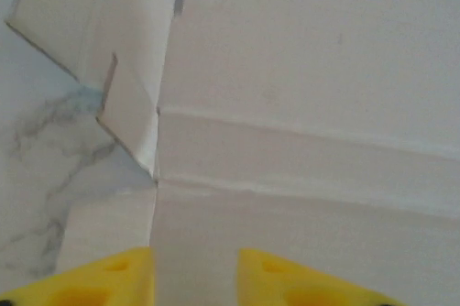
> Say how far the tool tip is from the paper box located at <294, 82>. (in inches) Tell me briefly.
That's about 3.4 inches.
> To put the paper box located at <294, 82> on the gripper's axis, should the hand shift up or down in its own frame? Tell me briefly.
It's up.
